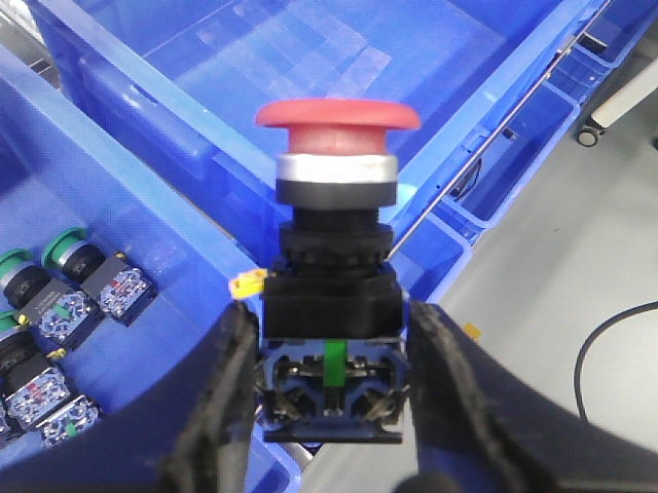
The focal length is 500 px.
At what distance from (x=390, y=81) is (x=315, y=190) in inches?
18.27

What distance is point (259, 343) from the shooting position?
113mm

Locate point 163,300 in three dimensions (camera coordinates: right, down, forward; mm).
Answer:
(-128, 59, 391)

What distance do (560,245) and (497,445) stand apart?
147.6cm

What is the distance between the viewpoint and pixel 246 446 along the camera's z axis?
0.344 ft

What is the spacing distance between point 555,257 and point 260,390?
4.673 feet

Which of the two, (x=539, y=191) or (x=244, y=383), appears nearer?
(x=244, y=383)

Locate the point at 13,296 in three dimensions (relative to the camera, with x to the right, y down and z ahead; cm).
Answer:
(-21.9, 5.0, 35.2)

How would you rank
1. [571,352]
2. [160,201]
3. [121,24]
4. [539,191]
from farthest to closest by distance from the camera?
1. [539,191]
2. [571,352]
3. [121,24]
4. [160,201]

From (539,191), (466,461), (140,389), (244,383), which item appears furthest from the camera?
(539,191)

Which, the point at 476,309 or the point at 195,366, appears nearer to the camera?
the point at 195,366

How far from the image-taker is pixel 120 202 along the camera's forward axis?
288 millimetres

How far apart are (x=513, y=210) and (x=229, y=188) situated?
49.98 inches

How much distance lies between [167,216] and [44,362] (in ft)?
0.53

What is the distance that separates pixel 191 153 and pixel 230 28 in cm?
29.3

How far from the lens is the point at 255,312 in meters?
0.12

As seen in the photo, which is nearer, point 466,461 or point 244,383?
point 466,461

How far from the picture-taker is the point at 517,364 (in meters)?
1.24

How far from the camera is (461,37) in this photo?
22.97 inches

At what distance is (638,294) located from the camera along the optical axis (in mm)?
1354

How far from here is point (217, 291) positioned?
277 mm

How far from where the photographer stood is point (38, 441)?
1.109ft

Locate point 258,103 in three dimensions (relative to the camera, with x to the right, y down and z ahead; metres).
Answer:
(-0.071, -0.120, 0.501)
